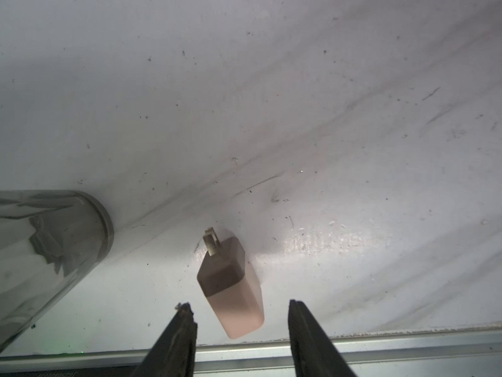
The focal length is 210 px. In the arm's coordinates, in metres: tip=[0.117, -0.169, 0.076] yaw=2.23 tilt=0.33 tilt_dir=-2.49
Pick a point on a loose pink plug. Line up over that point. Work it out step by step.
Loose pink plug: at (232, 289)
Going straight down, the gripper lands at: (235, 274)
Offset right in the picture ≈ -0.002 m
Offset up in the picture ≈ -0.009 m
Picture right, in the arm's axes = (cos(yaw), sin(yaw)) = (cos(2.23), sin(2.23)) = (-0.612, 0.790)
Picture up, in the arm's axes = (-sin(yaw), cos(yaw)) = (-0.790, -0.612)
Move = offset right × picture right + offset up × picture up = -0.002 × (-0.612, 0.790) + (-0.009) × (-0.790, -0.612) = (0.008, 0.004) m
New position = tip + move = (0.117, -0.169) + (0.008, 0.004) = (0.125, -0.165) m
Distance to move = √(0.008² + 0.004²) = 0.009 m
Already lined up (within 0.02 m)? 0.009 < 0.02, so yes
